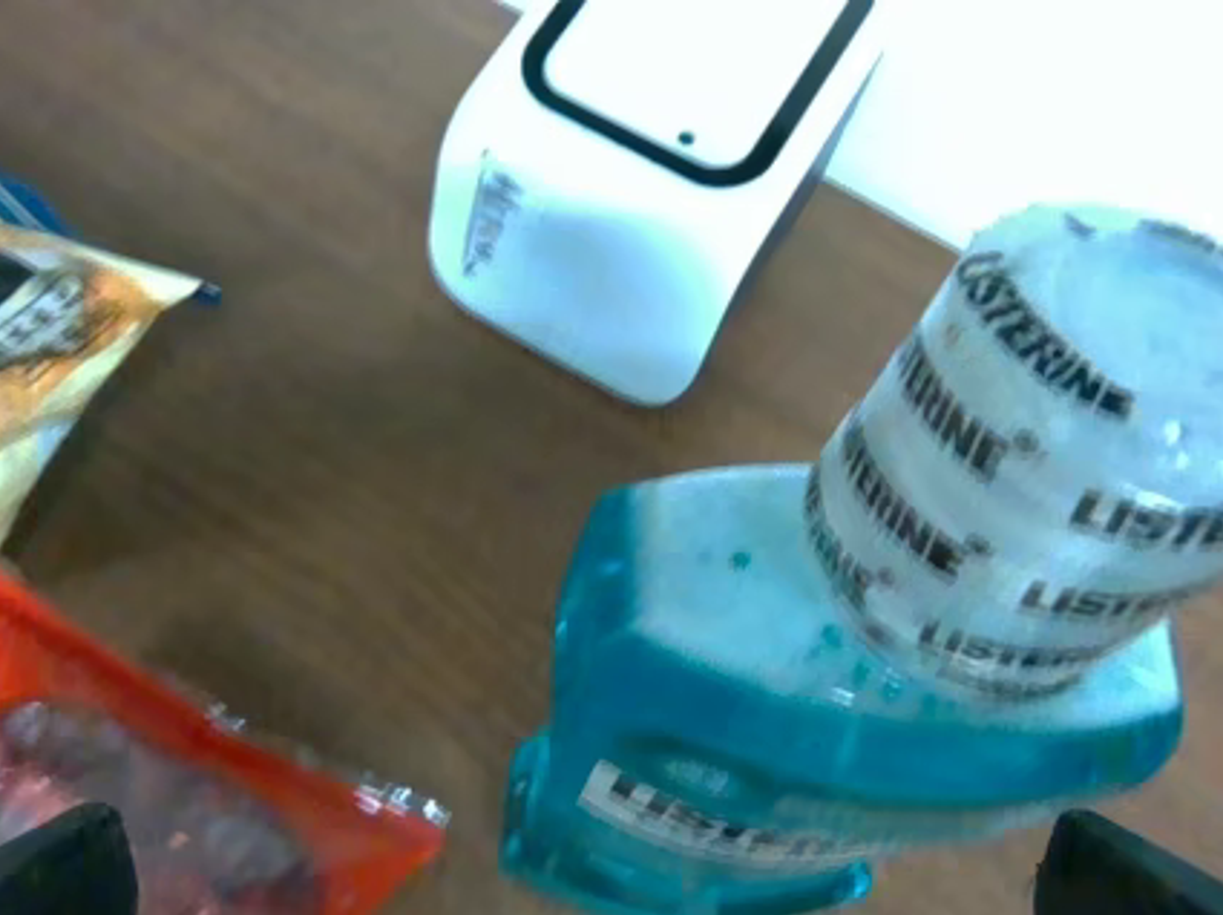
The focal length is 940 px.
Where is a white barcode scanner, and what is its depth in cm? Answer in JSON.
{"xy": [651, 113], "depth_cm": 24.5}
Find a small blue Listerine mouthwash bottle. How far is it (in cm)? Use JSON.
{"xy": [867, 671], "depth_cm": 9.7}
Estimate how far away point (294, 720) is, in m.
0.219
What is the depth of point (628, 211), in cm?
23.9
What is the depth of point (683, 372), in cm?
26.1
